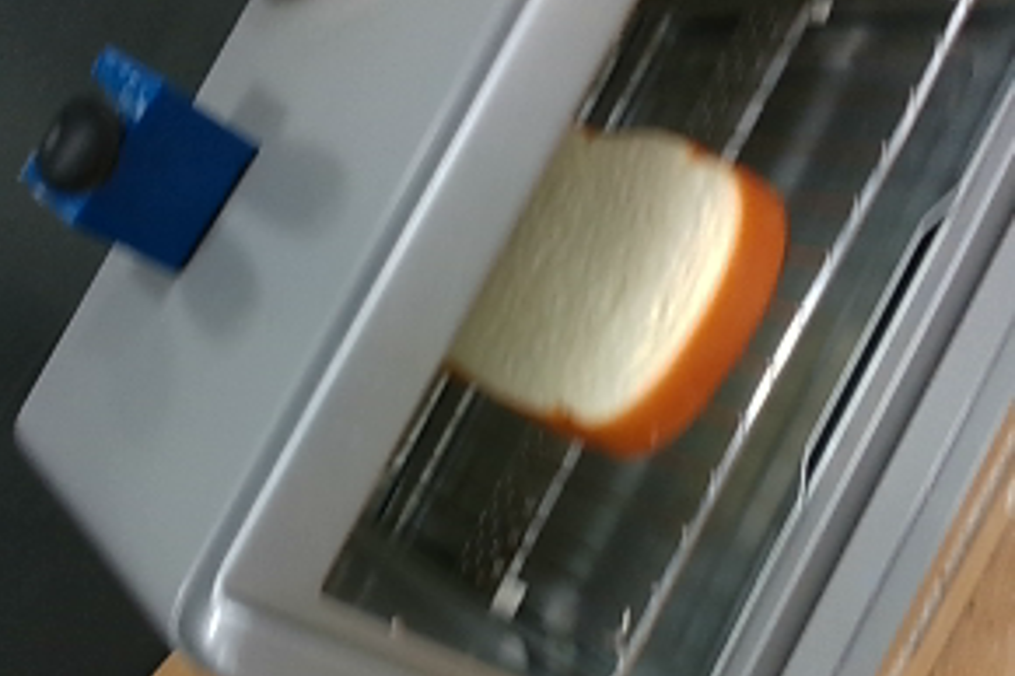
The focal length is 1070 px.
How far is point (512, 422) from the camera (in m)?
0.456
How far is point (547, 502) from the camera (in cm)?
41.5
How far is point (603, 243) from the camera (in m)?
0.345
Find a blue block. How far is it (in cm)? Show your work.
Position in the image: (180, 162)
Edge pixels: (91, 234), (185, 98)
Span in the image = √((185 - 91)² + (234 - 98)²) = 165 px
Actual span ≈ 4.8 cm
Depth = focal length × actual span / span in the image = 1070 × 4.8 / 165 = 31.1 cm
